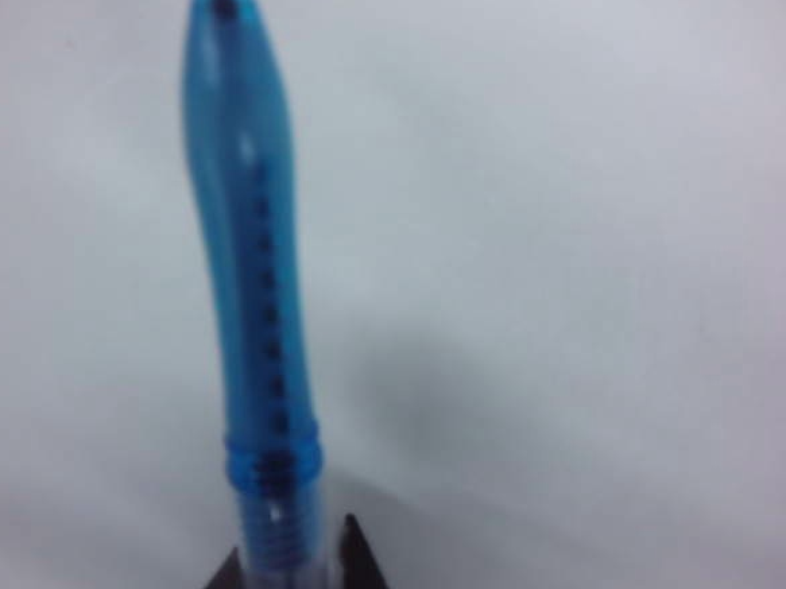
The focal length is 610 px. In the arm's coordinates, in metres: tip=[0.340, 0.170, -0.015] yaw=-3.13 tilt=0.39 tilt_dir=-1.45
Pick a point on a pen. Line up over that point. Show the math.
Pen: pixel (236, 119)
Spot straight below the gripper: (328, 441)
Offset right in the picture ≈ -0.017 m
Offset up in the picture ≈ 0.064 m
Picture right, in the arm's axes = (cos(yaw), sin(yaw)) = (cos(-3.13), sin(-3.13)) = (-1.000, -0.012)
Picture up, in the arm's axes = (-sin(yaw), cos(yaw)) = (0.012, -1.000)
Move = offset right * picture right + offset up * picture up = -0.017 * (-1.000, -0.012) + 0.064 * (0.012, -1.000) = (0.018, -0.064) m
Goal = tip + move = (0.340, 0.170) + (0.018, -0.064) = (0.358, 0.106) m
Length of the move = sqrt(0.018^2 + (-0.064)^2) = 0.066 m
Lined up before moving (within 0.02 m)? 0.066 >= 0.02, so no
